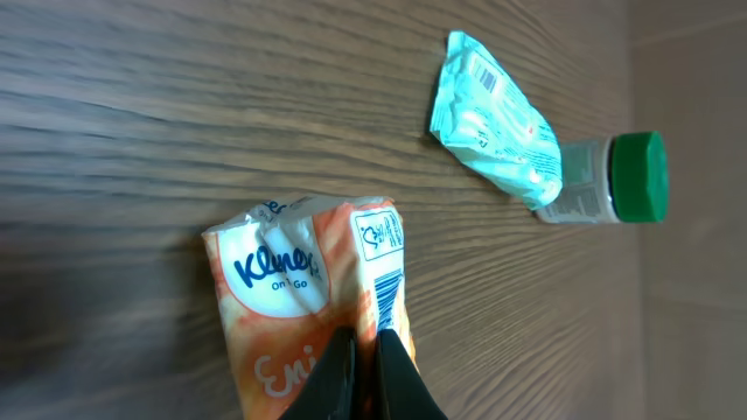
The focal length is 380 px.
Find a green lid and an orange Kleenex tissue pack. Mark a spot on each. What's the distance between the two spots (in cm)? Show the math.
Green lid: pixel (639, 180), depth ≈ 24.9 cm
Orange Kleenex tissue pack: pixel (307, 252), depth ≈ 9.9 cm
Difference in the image plane ≈ 19.7 cm
Depth difference = 24.9 − 9.9 = 15.0 cm
Straight-line distance = √(difference in the image plane² + depth difference²) = √(19.7² + 15.0²) = 24.8 cm
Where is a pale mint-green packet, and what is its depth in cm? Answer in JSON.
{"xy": [488, 126], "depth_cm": 22.3}
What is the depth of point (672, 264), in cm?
53.5
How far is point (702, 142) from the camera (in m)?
0.503
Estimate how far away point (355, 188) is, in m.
0.183
